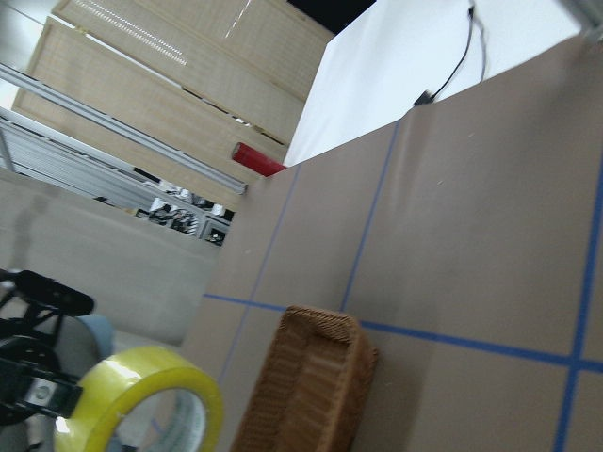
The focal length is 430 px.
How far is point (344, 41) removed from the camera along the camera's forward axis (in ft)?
4.528

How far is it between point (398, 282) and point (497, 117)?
11.29 inches

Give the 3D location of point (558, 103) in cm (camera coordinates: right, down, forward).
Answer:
(33.2, -15.7, 56.1)

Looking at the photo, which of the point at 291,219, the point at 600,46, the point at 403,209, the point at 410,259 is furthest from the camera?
the point at 291,219

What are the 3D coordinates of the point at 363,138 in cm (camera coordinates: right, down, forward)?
(13.2, -18.4, 93.6)

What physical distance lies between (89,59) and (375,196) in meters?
1.571

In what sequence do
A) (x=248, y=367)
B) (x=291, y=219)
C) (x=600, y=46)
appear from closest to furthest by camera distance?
1. (x=600, y=46)
2. (x=248, y=367)
3. (x=291, y=219)

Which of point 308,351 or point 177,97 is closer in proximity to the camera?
point 308,351

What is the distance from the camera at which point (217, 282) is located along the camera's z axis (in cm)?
125.1

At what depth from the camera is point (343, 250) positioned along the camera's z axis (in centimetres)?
81.6

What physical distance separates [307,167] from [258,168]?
0.788ft

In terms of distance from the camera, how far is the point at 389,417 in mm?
576

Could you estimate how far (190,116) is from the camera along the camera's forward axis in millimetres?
1974

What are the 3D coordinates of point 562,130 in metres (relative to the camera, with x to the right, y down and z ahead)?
(0.325, -0.117, 0.539)

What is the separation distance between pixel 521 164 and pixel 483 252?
0.128 metres

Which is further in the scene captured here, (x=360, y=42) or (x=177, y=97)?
(x=177, y=97)

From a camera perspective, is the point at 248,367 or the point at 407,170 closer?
the point at 407,170

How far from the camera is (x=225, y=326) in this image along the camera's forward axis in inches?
42.74

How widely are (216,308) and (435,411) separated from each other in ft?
2.538

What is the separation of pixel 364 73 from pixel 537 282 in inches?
32.61

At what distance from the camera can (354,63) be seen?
1.240m

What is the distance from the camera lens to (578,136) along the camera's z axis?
0.519 m

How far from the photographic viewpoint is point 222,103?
78.68 inches
